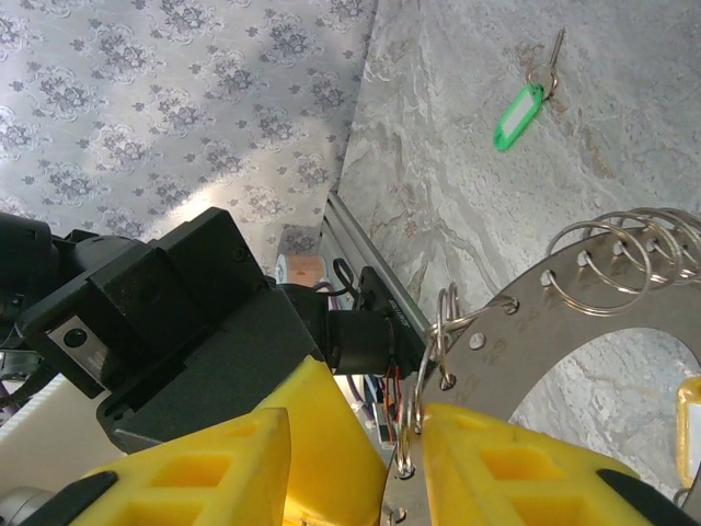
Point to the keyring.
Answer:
(598, 311)

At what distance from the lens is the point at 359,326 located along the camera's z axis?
1.305 ft

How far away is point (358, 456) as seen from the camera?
0.331 feet

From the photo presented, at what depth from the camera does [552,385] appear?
24.0 cm

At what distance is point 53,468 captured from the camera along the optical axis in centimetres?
43.2

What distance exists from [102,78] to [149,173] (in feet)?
0.413

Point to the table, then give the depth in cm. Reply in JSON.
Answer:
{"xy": [438, 166], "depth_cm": 36.9}

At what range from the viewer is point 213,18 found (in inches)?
20.39

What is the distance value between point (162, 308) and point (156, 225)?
54.3 centimetres

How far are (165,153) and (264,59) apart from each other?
0.183 m

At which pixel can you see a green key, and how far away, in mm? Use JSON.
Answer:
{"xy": [519, 115], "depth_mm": 274}

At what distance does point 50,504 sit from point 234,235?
0.094 metres

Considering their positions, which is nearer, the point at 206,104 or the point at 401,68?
the point at 401,68

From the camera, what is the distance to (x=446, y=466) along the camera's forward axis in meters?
0.071

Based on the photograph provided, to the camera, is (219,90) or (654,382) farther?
(219,90)

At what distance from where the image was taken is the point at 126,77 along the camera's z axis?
522 millimetres

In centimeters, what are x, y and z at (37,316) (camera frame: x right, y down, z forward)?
(-8.8, 1.5, 11.9)

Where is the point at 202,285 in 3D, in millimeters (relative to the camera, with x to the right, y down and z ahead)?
(-48, 7, 137)

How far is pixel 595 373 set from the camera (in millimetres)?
215
